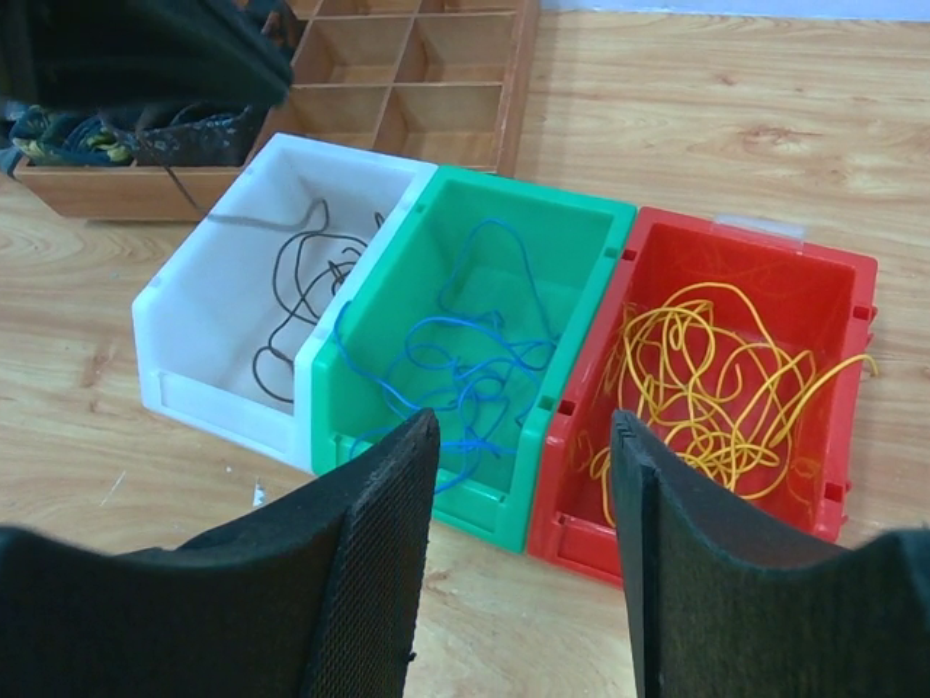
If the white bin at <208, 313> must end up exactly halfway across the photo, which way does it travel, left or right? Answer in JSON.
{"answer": "right"}

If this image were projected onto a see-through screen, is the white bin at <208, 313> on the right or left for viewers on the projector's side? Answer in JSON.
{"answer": "left"}

